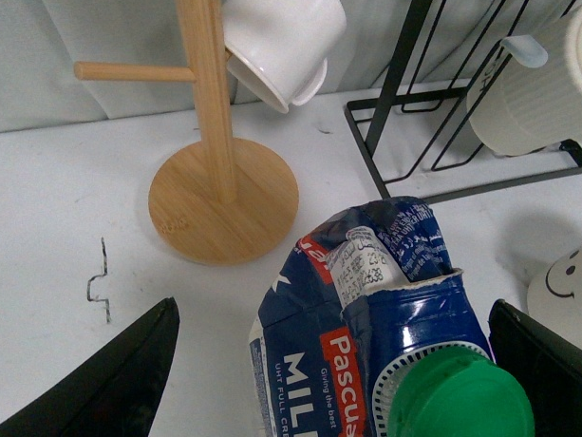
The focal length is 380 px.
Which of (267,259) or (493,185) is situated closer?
(267,259)

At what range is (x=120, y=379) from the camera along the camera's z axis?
0.071 metres

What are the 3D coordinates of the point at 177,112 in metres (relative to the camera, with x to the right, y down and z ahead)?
(-0.115, -0.107, 0.384)

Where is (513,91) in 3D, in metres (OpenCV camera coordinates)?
(0.154, -0.088, 0.260)

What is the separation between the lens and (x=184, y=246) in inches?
11.67

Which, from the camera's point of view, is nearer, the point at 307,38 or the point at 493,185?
the point at 307,38

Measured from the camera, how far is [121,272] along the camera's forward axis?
11.61 inches

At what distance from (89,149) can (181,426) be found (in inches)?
10.01

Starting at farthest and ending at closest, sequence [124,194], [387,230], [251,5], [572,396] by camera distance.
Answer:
[124,194] > [251,5] > [387,230] > [572,396]

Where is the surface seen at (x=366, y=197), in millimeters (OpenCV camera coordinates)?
(70, -20, 352)

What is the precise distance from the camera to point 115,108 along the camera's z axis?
1.154ft

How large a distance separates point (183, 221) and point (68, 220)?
98 mm

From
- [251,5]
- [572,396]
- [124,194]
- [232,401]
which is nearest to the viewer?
[572,396]

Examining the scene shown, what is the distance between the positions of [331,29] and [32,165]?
0.286 metres

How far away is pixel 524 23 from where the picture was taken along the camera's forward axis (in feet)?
1.125

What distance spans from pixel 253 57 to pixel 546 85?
184mm

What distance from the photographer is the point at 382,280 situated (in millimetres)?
88

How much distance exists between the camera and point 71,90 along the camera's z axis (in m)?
0.315

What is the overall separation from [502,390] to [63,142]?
1.293 feet

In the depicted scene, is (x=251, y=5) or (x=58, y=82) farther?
(x=58, y=82)

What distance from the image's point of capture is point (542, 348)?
0.256 ft

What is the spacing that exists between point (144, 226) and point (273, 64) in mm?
178

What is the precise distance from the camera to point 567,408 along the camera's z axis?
0.238 feet
